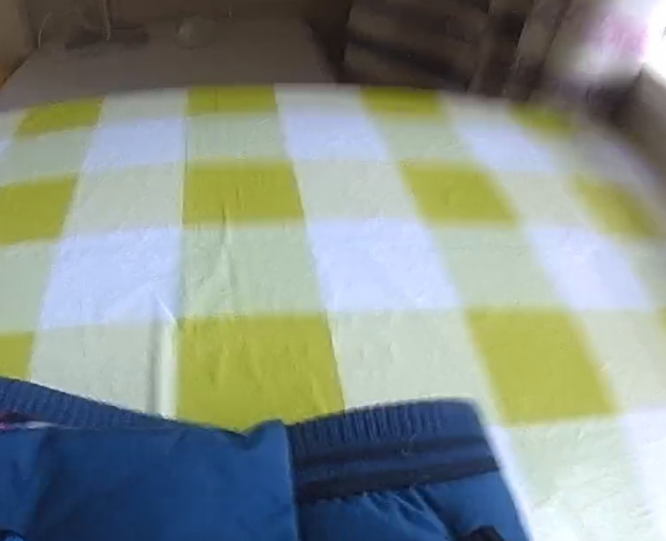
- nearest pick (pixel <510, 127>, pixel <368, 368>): pixel <368, 368>
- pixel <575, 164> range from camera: 0.332 metres
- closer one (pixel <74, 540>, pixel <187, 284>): pixel <74, 540>
